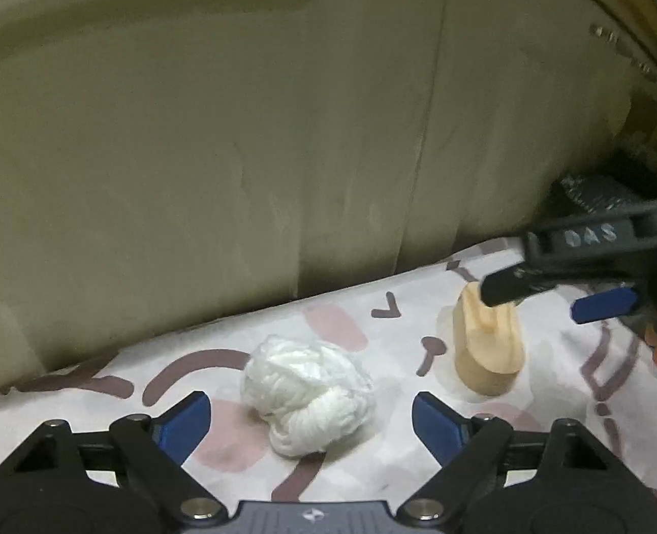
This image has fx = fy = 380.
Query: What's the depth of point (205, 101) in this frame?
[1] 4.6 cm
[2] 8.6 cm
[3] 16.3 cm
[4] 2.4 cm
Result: [3] 16.3 cm
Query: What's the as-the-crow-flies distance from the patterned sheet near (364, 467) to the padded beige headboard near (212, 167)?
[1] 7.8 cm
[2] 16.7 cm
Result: [2] 16.7 cm
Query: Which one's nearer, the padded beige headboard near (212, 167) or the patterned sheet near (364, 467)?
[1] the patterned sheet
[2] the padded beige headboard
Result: [1] the patterned sheet
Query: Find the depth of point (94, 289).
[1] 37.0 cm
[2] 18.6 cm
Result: [2] 18.6 cm
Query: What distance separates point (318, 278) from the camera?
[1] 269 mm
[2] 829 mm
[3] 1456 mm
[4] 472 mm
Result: [1] 269 mm
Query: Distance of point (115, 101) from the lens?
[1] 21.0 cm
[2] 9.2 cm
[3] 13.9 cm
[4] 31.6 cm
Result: [3] 13.9 cm
